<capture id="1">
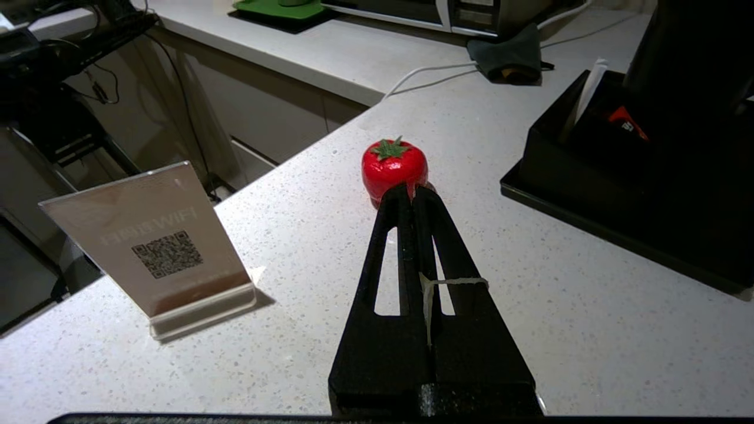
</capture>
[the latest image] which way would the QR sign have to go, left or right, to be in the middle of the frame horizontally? right
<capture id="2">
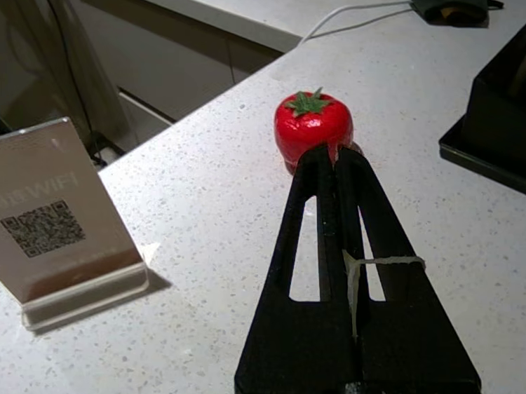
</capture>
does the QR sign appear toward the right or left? left
